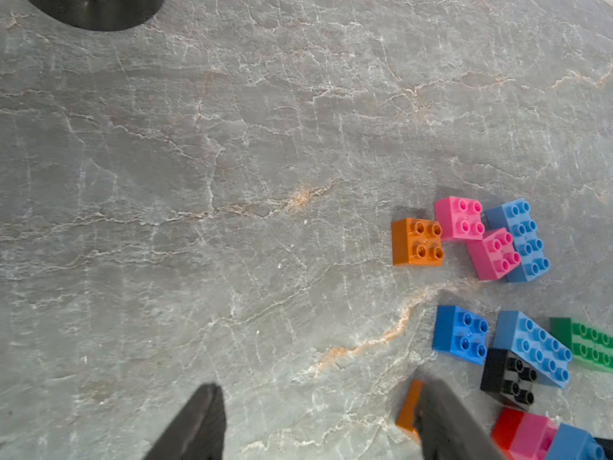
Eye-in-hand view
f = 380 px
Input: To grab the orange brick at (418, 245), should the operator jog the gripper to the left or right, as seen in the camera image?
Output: right
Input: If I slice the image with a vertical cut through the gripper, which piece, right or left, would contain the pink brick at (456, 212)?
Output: right
